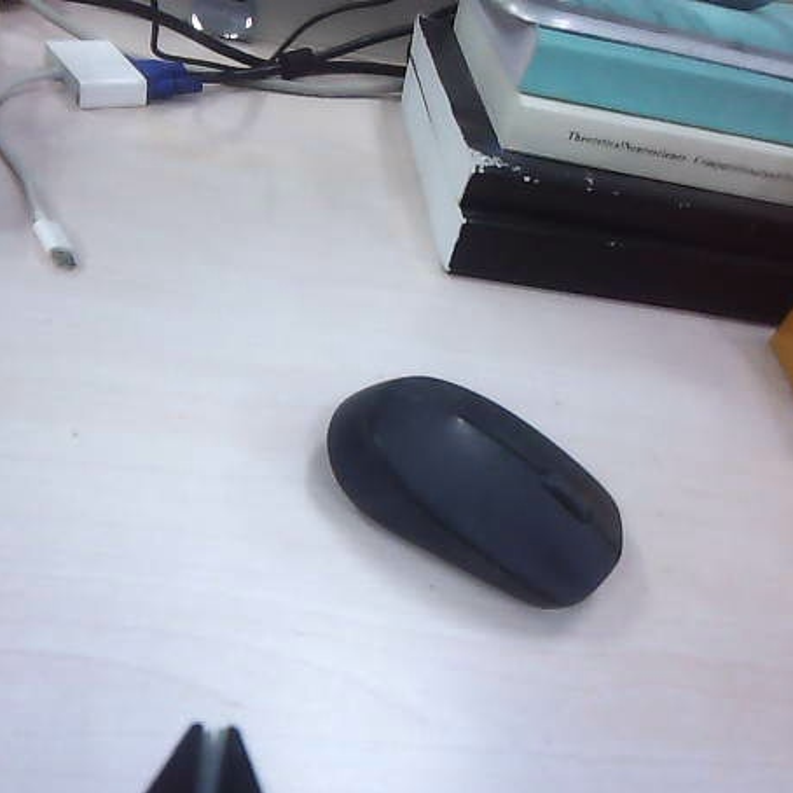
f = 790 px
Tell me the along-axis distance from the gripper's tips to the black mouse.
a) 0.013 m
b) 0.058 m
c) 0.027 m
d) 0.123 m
d)

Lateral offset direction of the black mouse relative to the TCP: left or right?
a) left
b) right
b)

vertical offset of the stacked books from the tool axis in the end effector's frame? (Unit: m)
0.009 m up

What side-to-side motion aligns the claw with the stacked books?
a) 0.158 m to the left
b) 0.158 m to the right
b)

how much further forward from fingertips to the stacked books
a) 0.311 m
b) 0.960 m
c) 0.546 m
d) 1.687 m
a)

